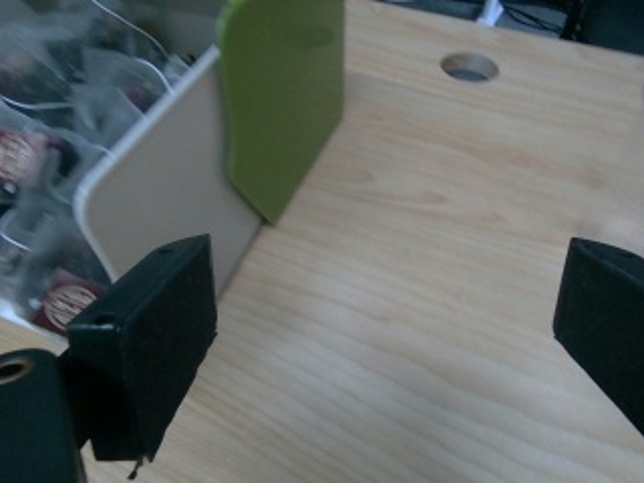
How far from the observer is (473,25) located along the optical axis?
1.375ft

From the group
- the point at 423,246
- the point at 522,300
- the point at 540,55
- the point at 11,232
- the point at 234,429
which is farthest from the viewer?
the point at 540,55

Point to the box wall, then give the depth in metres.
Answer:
(166, 190), 0.160 metres

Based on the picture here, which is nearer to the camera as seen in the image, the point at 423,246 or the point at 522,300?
the point at 522,300

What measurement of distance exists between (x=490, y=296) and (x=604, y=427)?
0.08m

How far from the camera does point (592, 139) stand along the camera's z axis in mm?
307

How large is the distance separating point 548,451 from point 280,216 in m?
0.18

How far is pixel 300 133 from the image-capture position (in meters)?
0.26

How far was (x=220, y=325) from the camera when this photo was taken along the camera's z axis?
0.22 meters

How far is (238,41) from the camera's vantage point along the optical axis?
16.9 cm

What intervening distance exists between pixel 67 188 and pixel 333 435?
0.478ft

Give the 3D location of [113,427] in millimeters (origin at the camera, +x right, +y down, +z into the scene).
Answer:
(-31, 28, 66)

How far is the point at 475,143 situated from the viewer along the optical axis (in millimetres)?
306

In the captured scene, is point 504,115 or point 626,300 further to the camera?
point 504,115

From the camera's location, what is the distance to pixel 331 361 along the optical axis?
208 mm

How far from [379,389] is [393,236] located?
91mm

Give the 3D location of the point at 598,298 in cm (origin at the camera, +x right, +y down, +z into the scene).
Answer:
(5.1, 1.1, 7.9)

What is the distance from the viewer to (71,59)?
0.20m

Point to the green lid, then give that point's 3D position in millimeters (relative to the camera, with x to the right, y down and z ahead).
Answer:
[282,91], at (-19, -74, 218)
